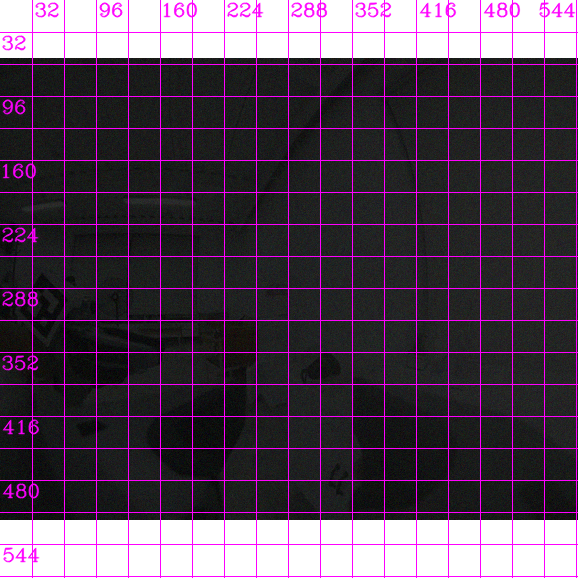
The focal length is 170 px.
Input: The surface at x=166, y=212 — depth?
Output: About 3.39 metres from the camera.
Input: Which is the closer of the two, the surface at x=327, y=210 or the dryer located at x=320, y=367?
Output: The dryer located at x=320, y=367.
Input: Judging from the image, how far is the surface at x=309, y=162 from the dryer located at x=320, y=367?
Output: Around 1.81 metres.
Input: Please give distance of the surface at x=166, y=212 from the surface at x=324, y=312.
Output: Approximately 4.21 metres.
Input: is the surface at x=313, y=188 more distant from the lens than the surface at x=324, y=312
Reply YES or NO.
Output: YES
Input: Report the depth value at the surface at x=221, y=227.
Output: 4.41 metres or so.
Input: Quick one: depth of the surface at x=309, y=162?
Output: The camera is 1.51 metres from the surface at x=309, y=162.
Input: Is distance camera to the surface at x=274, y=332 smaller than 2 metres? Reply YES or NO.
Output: YES
